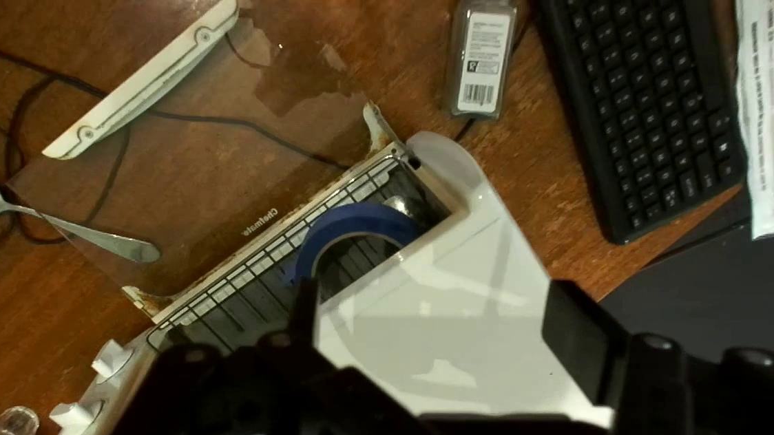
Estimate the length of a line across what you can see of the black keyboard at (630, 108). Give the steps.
Real size ~ 13.9 cm
Opposite edges: (573, 124), (729, 81)
Size in pixels = sqrt((729 - 573)**2 + (124 - 81)**2) = 162 px
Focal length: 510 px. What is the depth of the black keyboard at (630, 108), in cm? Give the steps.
Depth = focal length * real size / size in pixels = 510 * 13.9 / 162 = 43.8 cm
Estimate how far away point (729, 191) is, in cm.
49.8
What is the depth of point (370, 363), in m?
0.30
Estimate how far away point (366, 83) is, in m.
0.44
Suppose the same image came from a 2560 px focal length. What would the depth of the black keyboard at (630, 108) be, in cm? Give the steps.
Depth = focal length * real size / size in pixels = 2560 * 13.9 / 162 = 219.7 cm
